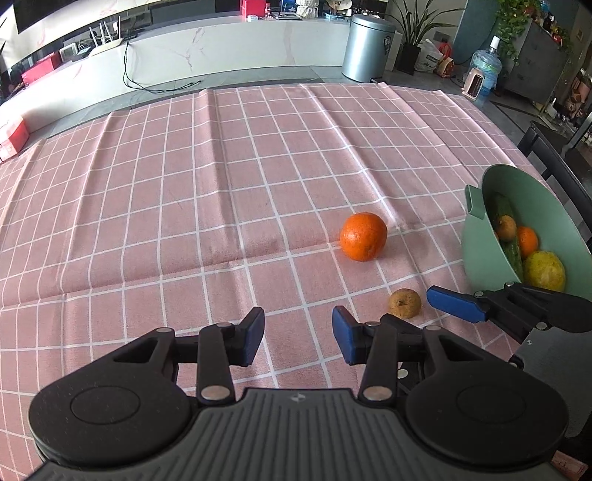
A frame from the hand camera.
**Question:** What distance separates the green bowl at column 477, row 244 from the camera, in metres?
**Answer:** The green bowl at column 477, row 244 sits about 0.202 metres away.

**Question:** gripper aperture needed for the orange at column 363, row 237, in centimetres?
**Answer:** I'd estimate 4.1 centimetres.

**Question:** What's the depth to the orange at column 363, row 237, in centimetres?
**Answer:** Around 21.9 centimetres.

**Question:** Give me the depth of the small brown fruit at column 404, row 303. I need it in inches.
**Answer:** Roughly 8.1 inches.

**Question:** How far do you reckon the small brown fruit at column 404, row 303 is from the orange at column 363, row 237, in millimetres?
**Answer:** approx 64 millimetres

